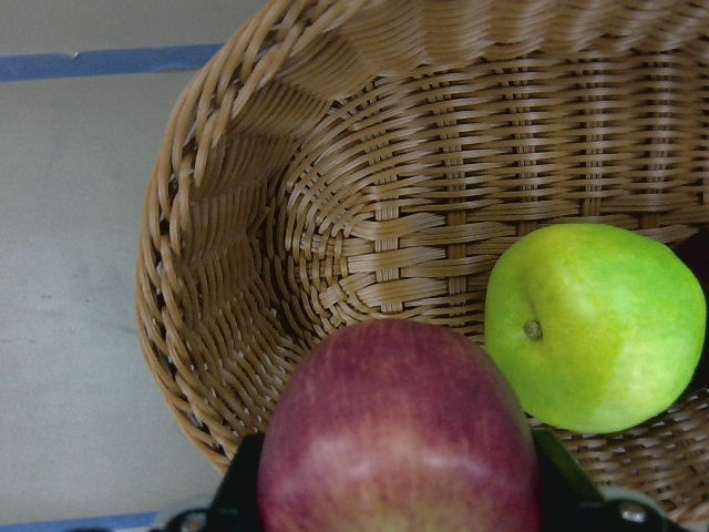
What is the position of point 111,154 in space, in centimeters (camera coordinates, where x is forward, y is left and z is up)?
(22.7, 10.8, 4.9)

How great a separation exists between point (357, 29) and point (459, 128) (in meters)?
0.072

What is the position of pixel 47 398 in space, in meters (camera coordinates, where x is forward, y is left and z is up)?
(0.259, 0.156, -0.067)

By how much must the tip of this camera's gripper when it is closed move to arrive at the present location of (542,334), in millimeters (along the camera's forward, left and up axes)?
(37, -59, 32)

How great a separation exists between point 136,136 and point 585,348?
7.95 inches

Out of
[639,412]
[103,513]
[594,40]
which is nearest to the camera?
[639,412]

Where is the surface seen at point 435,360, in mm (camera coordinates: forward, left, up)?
(136, -21, -25)

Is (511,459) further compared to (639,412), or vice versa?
(639,412)

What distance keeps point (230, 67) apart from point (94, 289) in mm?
141

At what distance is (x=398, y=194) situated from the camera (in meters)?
0.234

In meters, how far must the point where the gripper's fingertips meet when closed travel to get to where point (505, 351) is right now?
0.075

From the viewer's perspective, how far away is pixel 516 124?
23.1cm

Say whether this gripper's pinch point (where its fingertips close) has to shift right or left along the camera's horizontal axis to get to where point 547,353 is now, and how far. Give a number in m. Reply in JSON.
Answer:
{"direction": "right", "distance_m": 0.060}

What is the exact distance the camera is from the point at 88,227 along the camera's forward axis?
0.773 ft

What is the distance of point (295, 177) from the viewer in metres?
0.228

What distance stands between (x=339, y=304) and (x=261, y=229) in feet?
0.167

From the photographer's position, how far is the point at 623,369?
178mm

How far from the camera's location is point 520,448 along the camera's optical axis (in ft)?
0.413

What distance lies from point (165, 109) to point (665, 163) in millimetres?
229

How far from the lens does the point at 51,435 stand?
265mm

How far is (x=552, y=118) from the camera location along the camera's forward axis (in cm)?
23.4

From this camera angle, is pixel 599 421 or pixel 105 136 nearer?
pixel 599 421

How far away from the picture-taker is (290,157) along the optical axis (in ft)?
0.750

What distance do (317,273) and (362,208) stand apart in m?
0.037

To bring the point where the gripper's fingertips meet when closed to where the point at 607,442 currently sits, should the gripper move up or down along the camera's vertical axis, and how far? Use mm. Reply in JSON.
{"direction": "down", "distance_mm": 31}

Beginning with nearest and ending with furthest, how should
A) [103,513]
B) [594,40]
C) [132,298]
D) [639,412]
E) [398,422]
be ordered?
[398,422], [639,412], [594,40], [132,298], [103,513]
